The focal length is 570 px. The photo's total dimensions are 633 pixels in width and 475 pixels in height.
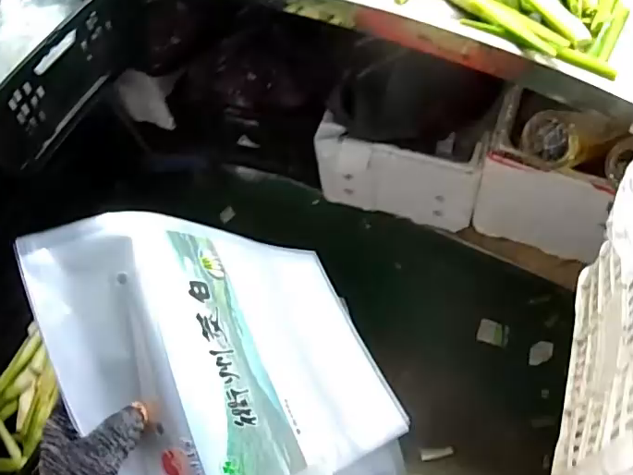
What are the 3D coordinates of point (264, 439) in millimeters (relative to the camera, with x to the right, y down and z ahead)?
(-36, 123, 339)

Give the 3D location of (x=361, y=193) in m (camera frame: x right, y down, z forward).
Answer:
(0.099, -0.097, 1.266)

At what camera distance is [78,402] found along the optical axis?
0.30 m

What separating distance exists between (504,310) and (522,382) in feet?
0.64

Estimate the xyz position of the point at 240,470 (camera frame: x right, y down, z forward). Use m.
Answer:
(-0.049, 0.134, 0.313)

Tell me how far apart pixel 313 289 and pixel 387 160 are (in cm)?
65.5

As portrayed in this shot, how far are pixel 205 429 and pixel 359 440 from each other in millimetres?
171

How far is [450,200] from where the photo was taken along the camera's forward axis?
1.20 m

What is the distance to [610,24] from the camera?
763mm

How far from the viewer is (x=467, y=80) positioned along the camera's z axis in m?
1.12

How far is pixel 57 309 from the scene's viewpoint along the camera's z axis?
1.017 feet

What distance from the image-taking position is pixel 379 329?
144.6 cm

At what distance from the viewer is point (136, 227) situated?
35.4 centimetres

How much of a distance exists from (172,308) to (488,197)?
0.94 metres

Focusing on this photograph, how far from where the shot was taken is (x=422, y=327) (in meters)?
1.43

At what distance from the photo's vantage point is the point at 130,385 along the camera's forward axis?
1.047ft

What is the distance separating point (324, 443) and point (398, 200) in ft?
2.95
